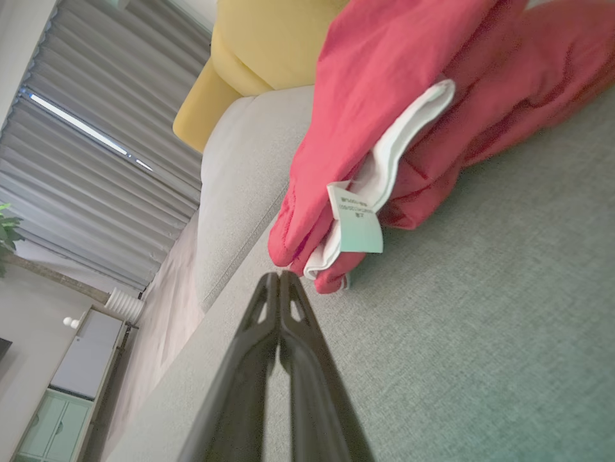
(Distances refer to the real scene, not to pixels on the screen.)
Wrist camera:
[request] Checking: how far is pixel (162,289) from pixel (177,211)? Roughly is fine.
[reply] ~4 feet
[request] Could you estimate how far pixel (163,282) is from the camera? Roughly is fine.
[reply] The camera is 10 feet from pixel (163,282).
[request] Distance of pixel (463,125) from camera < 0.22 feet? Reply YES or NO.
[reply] NO.
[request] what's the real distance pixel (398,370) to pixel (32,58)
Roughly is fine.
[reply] 13 feet
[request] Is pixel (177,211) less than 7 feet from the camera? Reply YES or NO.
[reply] NO.
